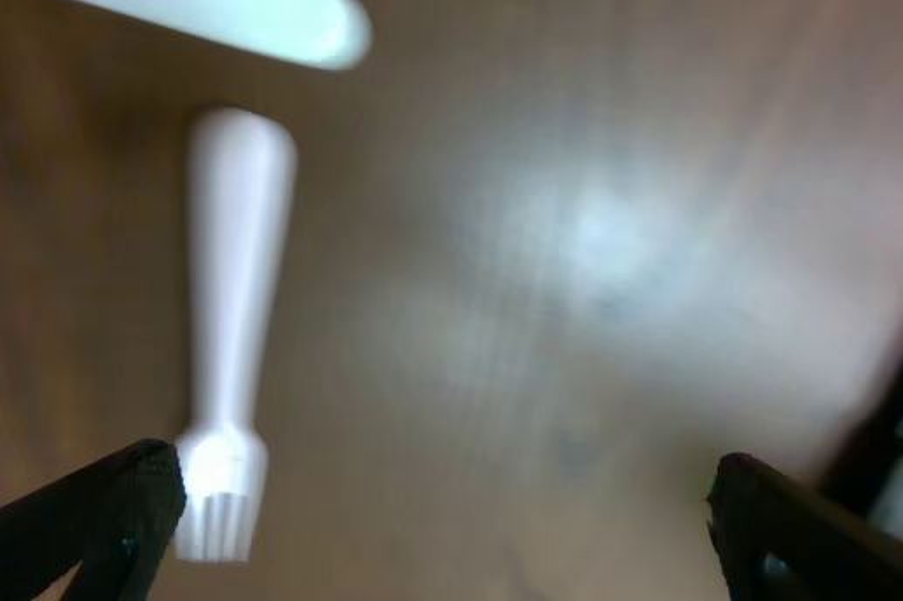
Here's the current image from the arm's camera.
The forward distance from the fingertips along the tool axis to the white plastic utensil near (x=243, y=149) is 4 in.
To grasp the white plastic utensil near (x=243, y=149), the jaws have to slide left.
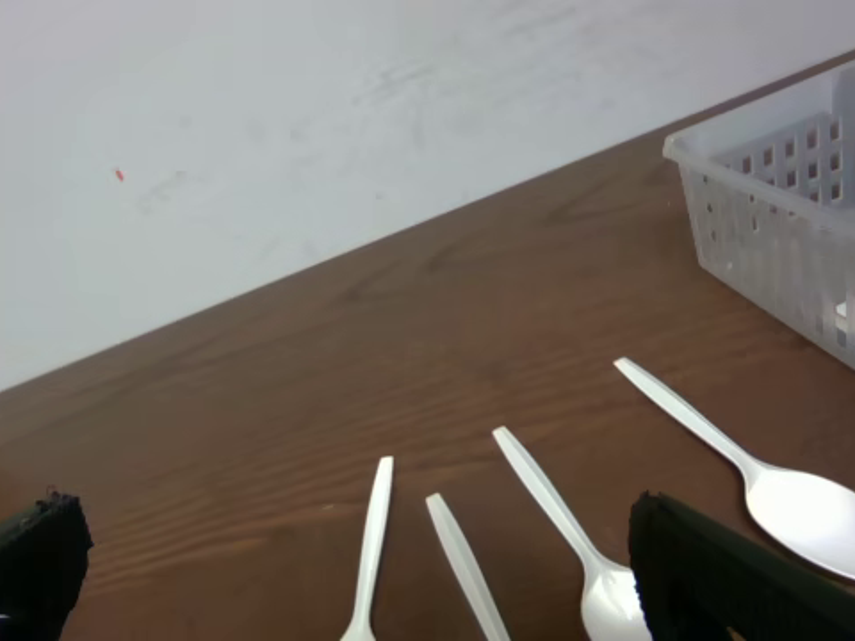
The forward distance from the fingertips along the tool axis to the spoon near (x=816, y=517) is 4 in.
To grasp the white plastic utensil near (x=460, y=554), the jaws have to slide right.
